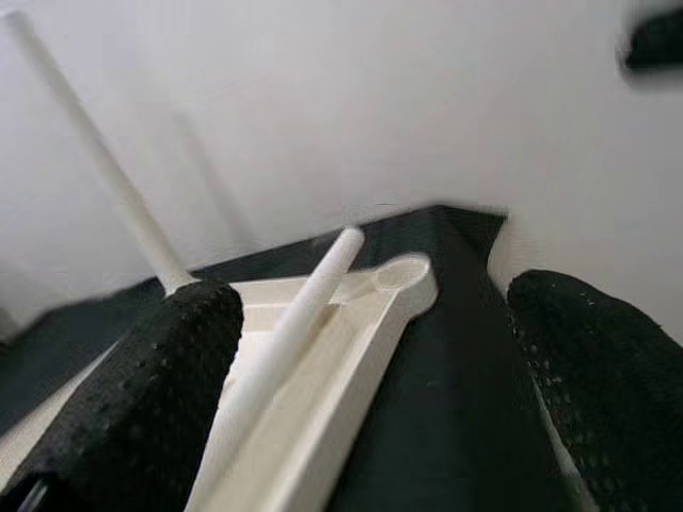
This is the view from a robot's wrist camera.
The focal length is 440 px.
- Check whether the distance from the camera to the point at <609, 315> exceeds 5 cm. (Y/N)
- Y
- I want to know how far the point at <550, 304> is from the camera.
- 8.4 cm
- From the camera, how far is the point at <576, 361>?
- 7.6 cm
- Compare the depth of the point at <149, 383> and the point at <229, 353>; which is closer to the camera?
- the point at <149, 383>
- Give the depth of the point at <586, 334> relative to the camera.
- 7.5 cm
- Camera-to-point at <650, 413> range?
- 6.2 cm
- I need the actual distance from the point at <576, 361> to the point at <149, 383>, not the on-screen one.
- 7.1 cm
- The point at <550, 304> from the point at <229, 353>, distance?
- 6.3 cm
